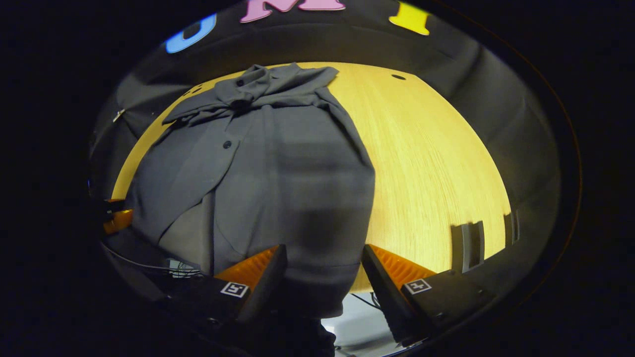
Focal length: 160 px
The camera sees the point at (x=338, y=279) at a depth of 11 centimetres.
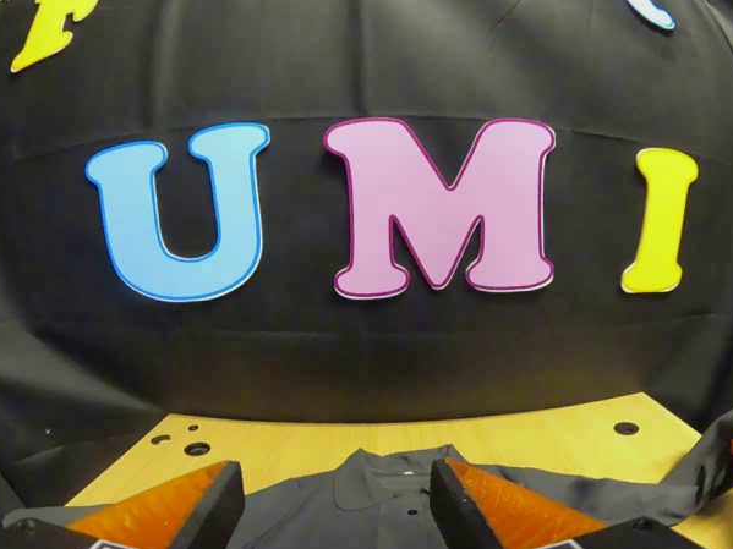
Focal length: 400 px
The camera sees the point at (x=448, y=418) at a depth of 72 centimetres.
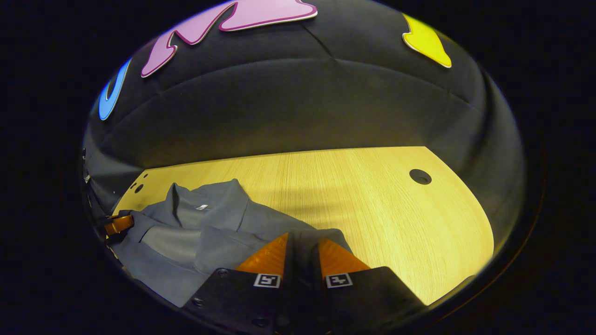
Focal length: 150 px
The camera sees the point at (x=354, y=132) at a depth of 30 centimetres.
